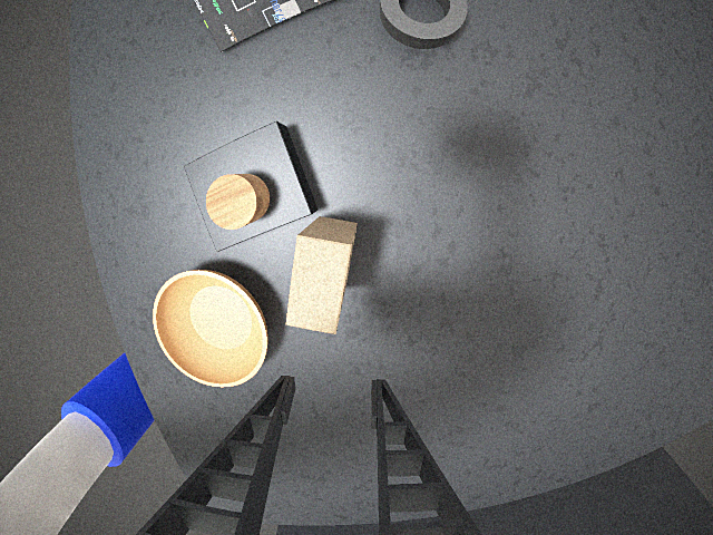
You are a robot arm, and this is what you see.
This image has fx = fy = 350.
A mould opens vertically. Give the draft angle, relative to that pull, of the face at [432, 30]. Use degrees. 90
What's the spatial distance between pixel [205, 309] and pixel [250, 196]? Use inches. 4
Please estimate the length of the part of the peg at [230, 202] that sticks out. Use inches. 1
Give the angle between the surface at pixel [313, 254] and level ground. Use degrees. 0
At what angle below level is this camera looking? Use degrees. 75
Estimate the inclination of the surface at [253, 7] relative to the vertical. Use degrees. 65
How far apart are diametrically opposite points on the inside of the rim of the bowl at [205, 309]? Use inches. 3
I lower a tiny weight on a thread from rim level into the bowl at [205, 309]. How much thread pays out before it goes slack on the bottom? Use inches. 1
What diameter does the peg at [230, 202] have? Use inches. 1
